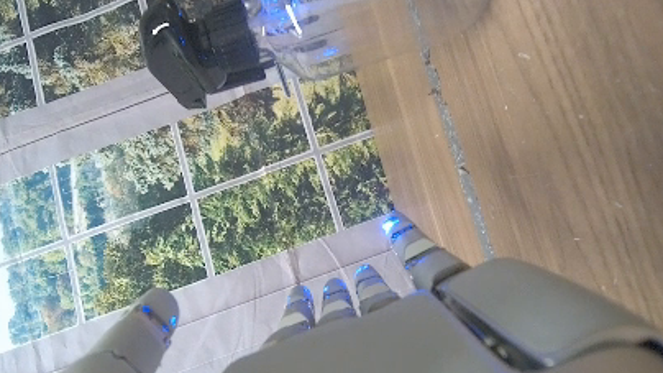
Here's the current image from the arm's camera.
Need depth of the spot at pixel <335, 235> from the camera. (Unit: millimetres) 537
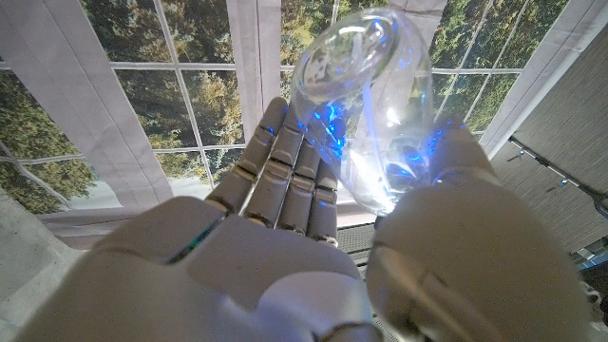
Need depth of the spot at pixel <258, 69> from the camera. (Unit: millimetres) 484
